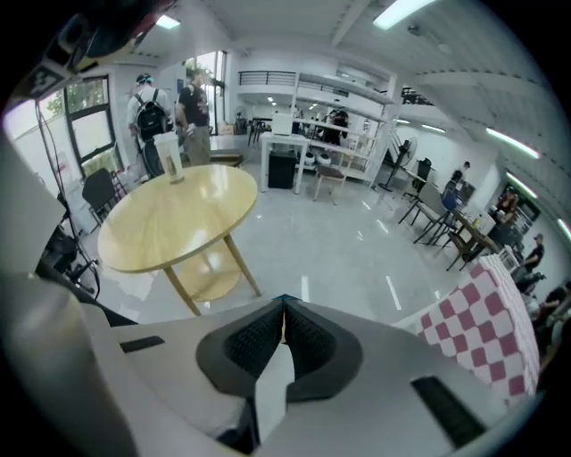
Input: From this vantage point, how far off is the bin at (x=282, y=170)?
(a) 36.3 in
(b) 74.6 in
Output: (b) 74.6 in
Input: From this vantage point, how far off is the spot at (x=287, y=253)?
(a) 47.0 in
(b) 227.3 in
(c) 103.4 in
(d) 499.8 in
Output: (a) 47.0 in
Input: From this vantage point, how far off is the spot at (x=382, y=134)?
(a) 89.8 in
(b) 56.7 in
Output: (a) 89.8 in
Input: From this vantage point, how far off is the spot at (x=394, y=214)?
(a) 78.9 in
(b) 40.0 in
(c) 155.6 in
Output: (a) 78.9 in
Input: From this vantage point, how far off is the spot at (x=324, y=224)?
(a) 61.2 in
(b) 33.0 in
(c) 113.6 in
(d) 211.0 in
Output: (a) 61.2 in
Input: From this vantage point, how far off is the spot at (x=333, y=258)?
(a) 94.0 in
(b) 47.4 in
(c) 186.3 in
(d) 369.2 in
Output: (b) 47.4 in
